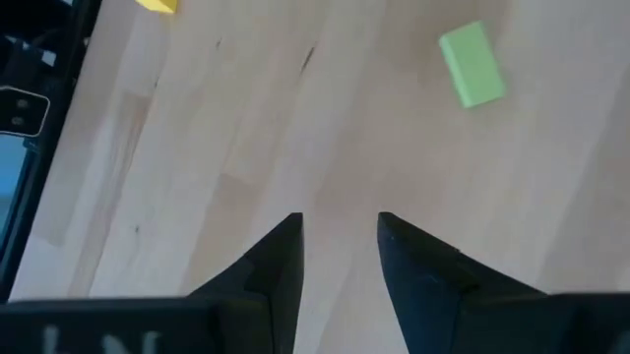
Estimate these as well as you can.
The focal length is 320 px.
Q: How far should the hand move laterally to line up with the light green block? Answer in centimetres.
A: Right 11cm.
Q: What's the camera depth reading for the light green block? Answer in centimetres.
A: Approx. 25cm.
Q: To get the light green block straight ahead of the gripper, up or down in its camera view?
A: Up.
